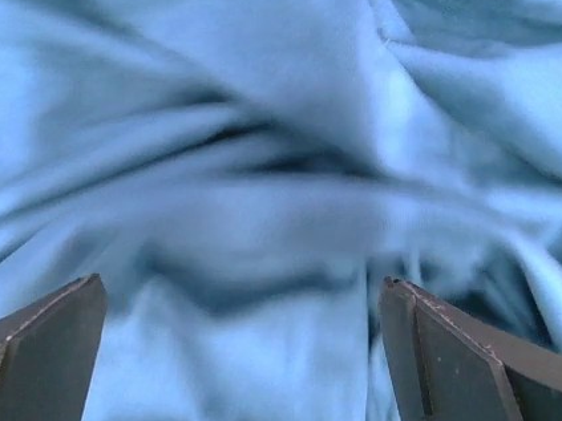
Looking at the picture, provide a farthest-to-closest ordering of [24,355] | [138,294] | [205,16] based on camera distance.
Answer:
1. [138,294]
2. [205,16]
3. [24,355]

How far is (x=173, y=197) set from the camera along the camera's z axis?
188mm

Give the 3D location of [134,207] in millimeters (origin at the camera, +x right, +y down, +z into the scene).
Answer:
(-53, -1, 188)

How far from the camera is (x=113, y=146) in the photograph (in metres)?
0.188

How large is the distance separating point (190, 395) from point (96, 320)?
0.081 meters

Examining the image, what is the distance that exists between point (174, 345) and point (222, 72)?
0.105 m

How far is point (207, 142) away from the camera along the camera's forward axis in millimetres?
191

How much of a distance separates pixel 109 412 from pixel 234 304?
6.7 cm

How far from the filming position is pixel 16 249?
0.186m

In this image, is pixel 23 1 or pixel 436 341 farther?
pixel 23 1

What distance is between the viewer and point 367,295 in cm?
19.4

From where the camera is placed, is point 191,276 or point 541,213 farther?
point 191,276

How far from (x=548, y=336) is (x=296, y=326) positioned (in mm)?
87

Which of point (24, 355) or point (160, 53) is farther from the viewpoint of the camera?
point (160, 53)

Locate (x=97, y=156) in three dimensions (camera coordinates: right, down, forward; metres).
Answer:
(-0.067, -0.020, 0.188)

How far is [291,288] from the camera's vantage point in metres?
0.198

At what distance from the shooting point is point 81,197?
18.6cm

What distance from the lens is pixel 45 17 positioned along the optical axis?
0.591ft

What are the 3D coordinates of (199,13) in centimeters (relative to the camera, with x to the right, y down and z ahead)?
(-2.7, -6.5, 17.2)

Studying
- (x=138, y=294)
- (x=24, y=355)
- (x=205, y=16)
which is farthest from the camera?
(x=138, y=294)

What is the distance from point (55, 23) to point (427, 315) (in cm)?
15.7

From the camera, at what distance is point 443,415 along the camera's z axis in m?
0.108

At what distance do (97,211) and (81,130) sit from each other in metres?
0.030
